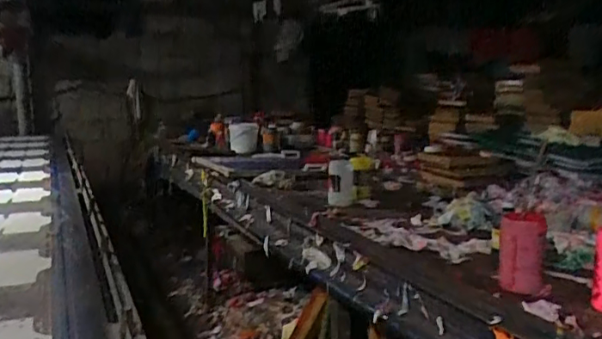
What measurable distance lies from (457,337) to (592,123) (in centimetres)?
163.9

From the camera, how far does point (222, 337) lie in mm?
2796

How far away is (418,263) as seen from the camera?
137.8cm

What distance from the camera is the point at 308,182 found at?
7.895ft

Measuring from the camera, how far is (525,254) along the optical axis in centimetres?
115.7

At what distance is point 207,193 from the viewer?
2721 millimetres

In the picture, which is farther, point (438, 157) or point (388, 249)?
point (438, 157)

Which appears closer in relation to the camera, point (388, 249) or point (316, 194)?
point (388, 249)

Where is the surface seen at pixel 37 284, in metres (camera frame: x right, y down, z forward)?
(-0.625, 0.272, 1.281)

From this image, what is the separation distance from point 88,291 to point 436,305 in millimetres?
817

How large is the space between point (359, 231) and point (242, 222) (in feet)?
2.813

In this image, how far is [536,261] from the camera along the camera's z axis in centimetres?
116.6

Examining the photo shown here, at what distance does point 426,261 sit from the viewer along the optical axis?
1.385 meters

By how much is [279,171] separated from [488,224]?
986 mm

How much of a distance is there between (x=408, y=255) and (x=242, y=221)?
106.5 cm

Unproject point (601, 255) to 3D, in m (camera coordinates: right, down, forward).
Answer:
(0.594, 0.171, 1.067)

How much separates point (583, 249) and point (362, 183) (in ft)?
2.903

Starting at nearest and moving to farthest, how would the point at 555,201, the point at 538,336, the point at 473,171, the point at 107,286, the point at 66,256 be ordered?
the point at 538,336 → the point at 107,286 → the point at 66,256 → the point at 555,201 → the point at 473,171

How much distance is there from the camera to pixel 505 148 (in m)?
2.196

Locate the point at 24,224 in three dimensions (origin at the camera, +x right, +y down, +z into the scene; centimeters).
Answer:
(-88.4, 17.5, 172.6)

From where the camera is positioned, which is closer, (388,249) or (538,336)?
(538,336)

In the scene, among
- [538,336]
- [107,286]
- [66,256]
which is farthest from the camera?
[66,256]

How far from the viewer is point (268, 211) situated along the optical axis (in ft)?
7.143
